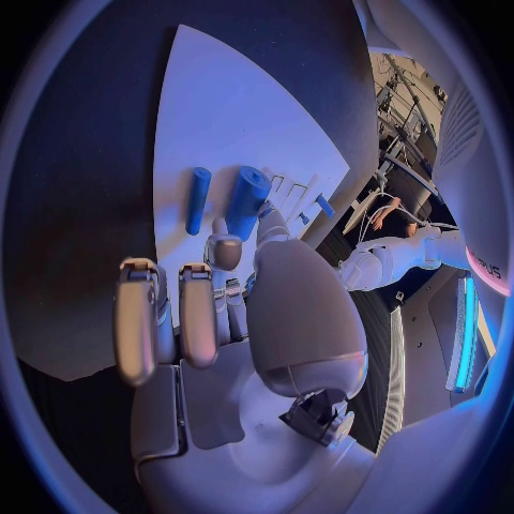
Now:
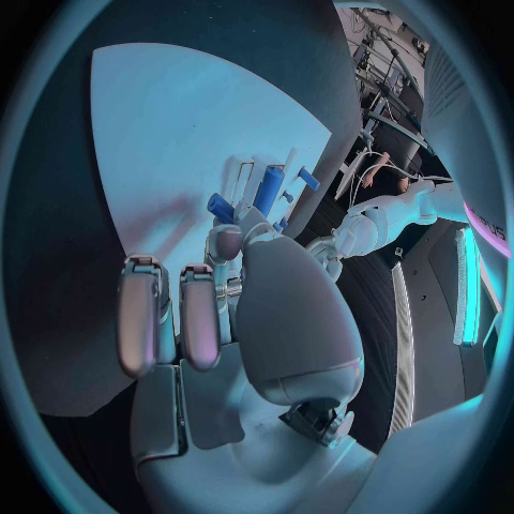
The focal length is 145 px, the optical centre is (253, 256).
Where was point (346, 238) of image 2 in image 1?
[352, 271]
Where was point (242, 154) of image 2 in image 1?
[275, 168]
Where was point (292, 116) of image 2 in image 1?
[319, 145]
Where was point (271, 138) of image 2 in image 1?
[299, 161]
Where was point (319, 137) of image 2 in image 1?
[338, 170]
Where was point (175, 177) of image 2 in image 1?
[217, 169]
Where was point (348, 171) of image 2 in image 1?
[359, 208]
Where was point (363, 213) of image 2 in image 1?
[371, 251]
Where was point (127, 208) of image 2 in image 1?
[170, 181]
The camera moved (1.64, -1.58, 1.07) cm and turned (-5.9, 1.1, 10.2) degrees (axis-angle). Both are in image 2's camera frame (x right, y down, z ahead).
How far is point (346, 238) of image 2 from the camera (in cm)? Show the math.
Match in image 1: (352, 271)
Lens distortion: too large to triangulate
Depth ≈ 30.5 cm
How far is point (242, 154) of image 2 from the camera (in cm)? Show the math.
Match in image 1: (275, 168)
Lens distortion: too large to triangulate
Depth ≈ 13.5 cm
